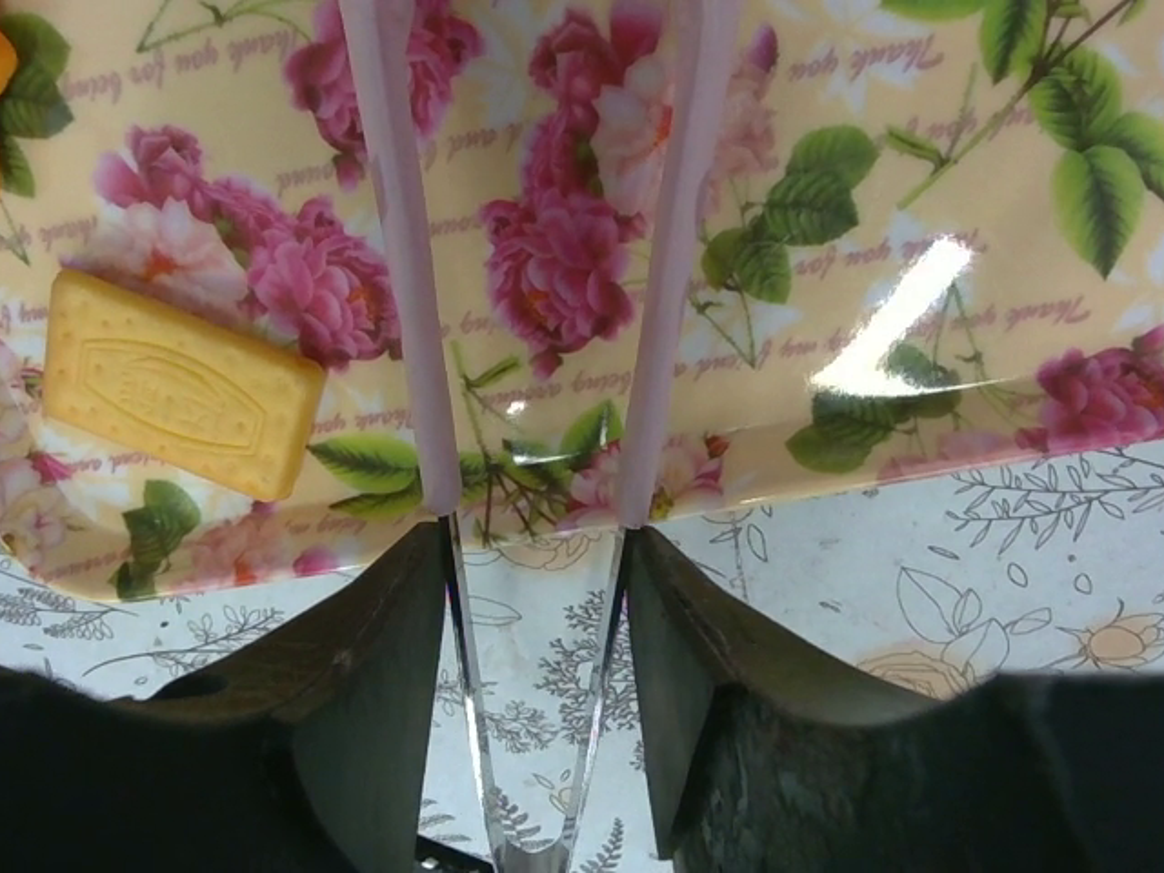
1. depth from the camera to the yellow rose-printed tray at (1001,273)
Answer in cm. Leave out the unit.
15.0
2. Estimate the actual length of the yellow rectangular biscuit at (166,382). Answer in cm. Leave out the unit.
5.6
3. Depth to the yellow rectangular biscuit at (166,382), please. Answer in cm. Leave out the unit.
16.3
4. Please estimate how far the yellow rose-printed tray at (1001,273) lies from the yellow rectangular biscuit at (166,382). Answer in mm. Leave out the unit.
168
